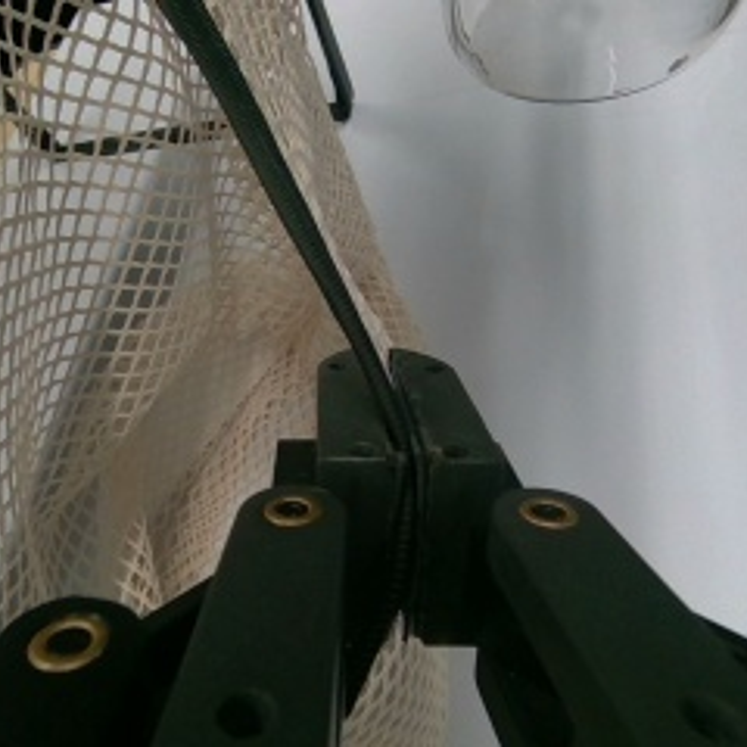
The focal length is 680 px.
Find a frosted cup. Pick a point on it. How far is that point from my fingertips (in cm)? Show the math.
Where the fingertips would meet: at (381, 418), depth ≈ 11.4 cm
Frosted cup: at (549, 51), depth ≈ 32.6 cm
Ahead = object depth − fingertip depth = 32.6 − 11.4 = 21.2 cm
Right of the fingertips ≈ 10.0 cm
Down from the fingertips ≈ -16.4 cm
Straight-line distance = √(ahead² + right² + down²) = √(21.2² + 10.0² + (-16.4)²) = 28.6 cm
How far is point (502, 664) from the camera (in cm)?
7.4
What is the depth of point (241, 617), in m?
0.060
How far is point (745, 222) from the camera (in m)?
0.246
